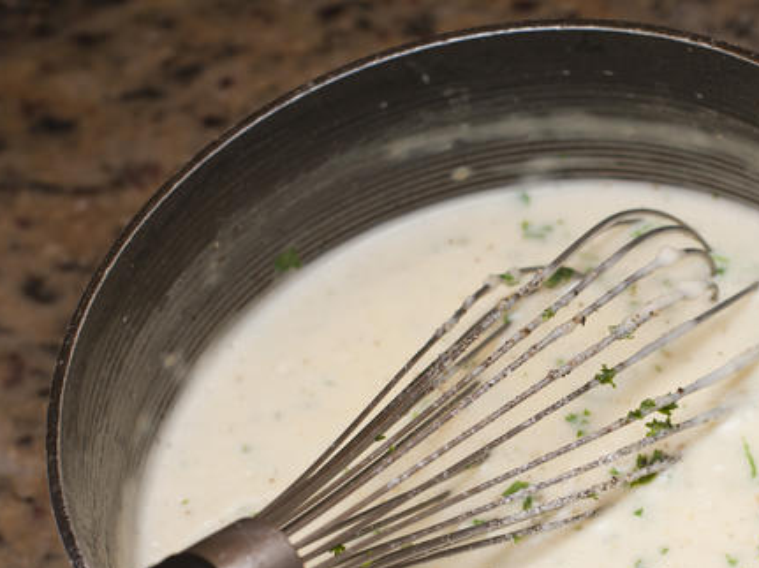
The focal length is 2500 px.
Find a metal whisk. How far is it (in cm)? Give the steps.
Location: (455, 371)
Edge pixels: (303, 565), (712, 259)
Span in the image = √((712 - 303)² + (565 - 259)²) = 511 px
Real span ≈ 11.1 cm
Distance from the camera = focal length × real span / span in the image = 2500 × 11.1 / 511 = 54.3 cm
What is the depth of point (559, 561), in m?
0.525
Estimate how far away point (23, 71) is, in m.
0.693
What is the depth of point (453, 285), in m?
0.592
